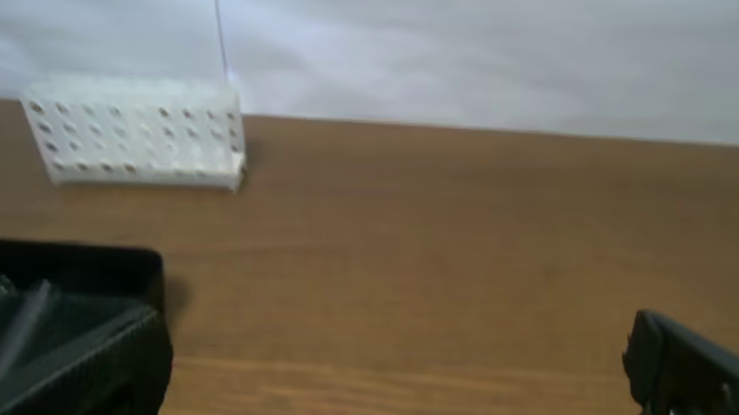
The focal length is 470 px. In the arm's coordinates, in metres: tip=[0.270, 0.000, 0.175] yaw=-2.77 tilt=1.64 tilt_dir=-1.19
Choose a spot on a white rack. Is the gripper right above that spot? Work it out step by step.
White rack: pixel (125, 129)
Spot straight below the gripper: below the picture
Gap right in the picture ≈ -0.268 m
Gap up in the picture ≈ 0.314 m
Picture right, in the arm's axes = (cos(yaw), sin(yaw)) = (cos(-2.77), sin(-2.77)) = (-0.932, -0.363)
Picture up, in the arm's axes = (-sin(yaw), cos(yaw)) = (0.363, -0.932)
Move = gap right × picture right + gap up × picture up = -0.268 × (-0.932, -0.363) + 0.314 × (0.363, -0.932) = (0.364, -0.195) m
New position = tip + move = (0.270, 0.000) + (0.364, -0.195) = (0.634, -0.195) m
Length of the move = √(0.364² + (-0.195)²) = 0.413 m
Lined up (within 0.02 m)? 0.413 ≥ 0.02, so no
